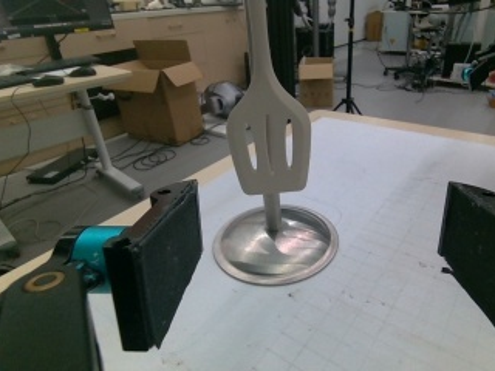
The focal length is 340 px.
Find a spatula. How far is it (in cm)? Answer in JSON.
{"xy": [268, 112], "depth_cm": 30.7}
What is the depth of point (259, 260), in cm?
37.1
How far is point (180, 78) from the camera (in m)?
2.127
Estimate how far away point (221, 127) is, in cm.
245.7
